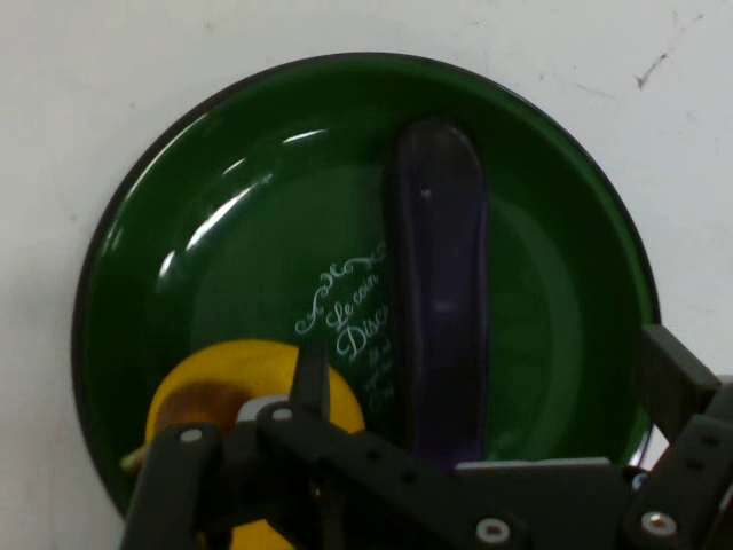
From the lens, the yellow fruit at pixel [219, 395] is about 8 inches away.
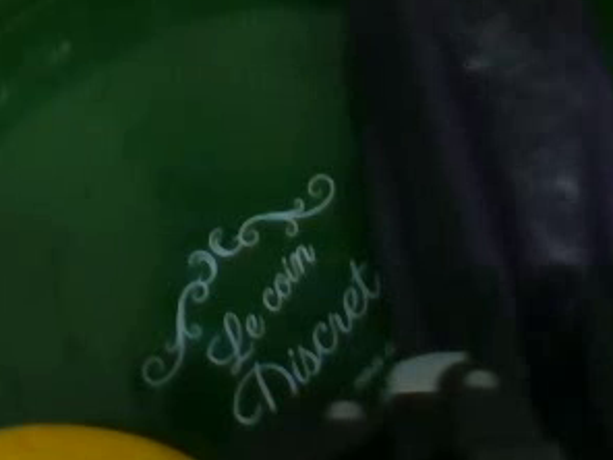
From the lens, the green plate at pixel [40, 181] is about 10 inches away.
